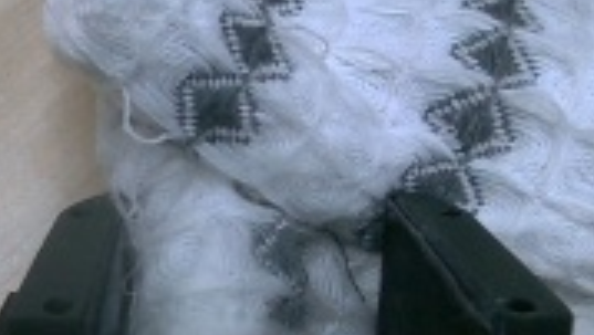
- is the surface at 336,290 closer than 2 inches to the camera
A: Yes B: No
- B
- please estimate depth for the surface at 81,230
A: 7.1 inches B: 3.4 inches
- B
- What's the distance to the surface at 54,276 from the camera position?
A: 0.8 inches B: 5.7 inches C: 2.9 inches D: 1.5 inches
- C
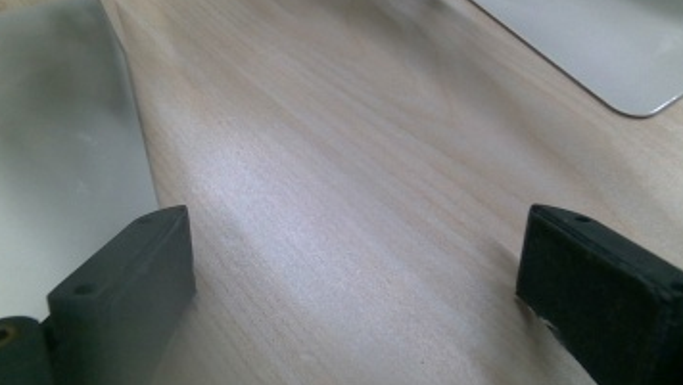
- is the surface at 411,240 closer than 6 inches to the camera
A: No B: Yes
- B
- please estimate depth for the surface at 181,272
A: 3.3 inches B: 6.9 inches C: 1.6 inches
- A
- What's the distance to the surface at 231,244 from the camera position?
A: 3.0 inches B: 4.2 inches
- B
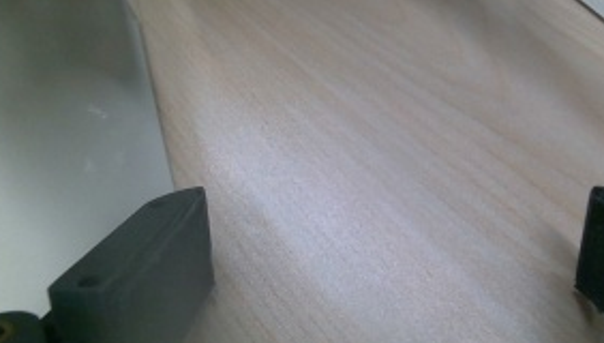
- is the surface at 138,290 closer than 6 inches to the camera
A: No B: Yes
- B
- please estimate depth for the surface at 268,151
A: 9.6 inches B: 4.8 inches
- B
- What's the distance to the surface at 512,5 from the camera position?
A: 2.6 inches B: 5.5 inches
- B
